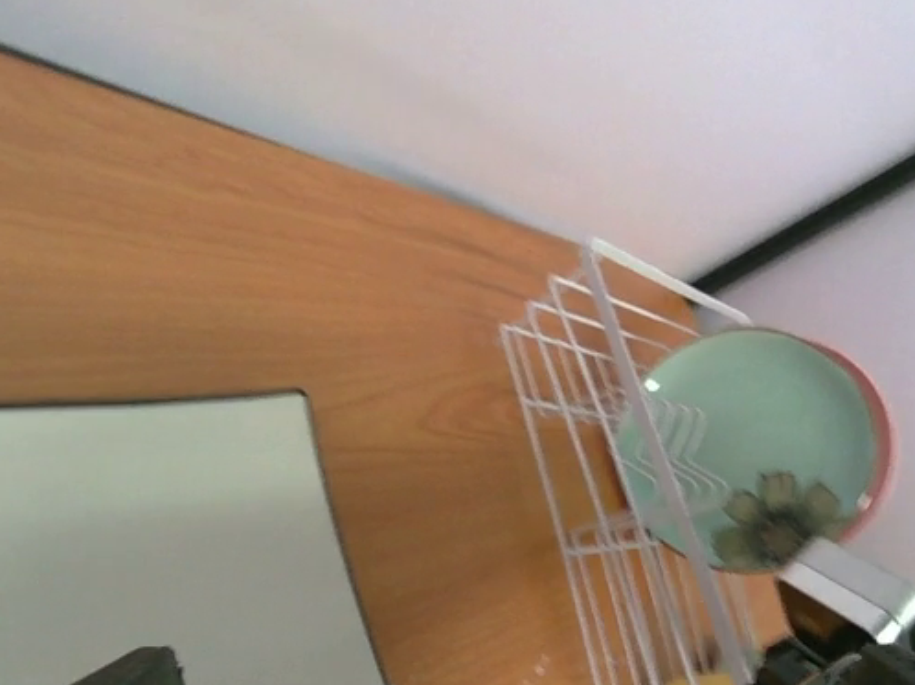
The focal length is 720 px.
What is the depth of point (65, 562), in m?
0.263
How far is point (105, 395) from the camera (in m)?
0.308
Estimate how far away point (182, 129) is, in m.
0.405
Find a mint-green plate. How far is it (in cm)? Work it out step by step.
Pixel: (796, 439)
Opposite edges: (702, 467), (880, 403)
Span in pixels = sqrt((880 - 702)^2 + (467 - 403)^2) = 189 px
Real span: about 14.2 cm
Distance from the camera = focal length * real span / span in pixels = 720 * 14.2 / 189 = 54.1 cm
